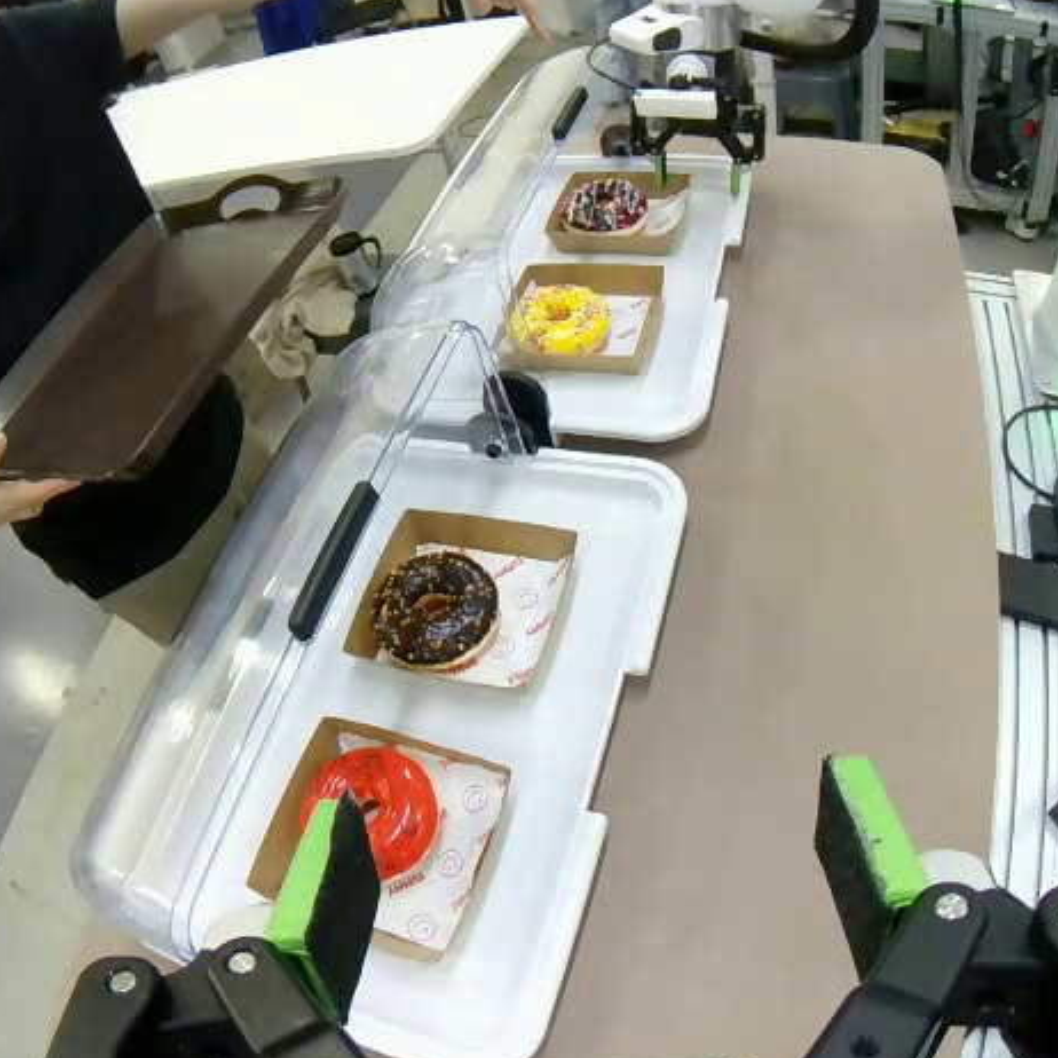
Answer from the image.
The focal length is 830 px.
Q1. Looking at this image, is the chocolate donut near x=436, y=608 too wide for a gripper whose fingers open to 1.6 inches?
A1. Yes.

Q2. Looking at this image, is the brown cardboard box near x=569, y=241 placed to the right or the left of the red donut near x=385, y=779?
A2. Right.

Q3. Depth from the camera, the red donut near x=385, y=779 as reference: is the brown cardboard box near x=569, y=241 closer or farther?
A3. Farther.

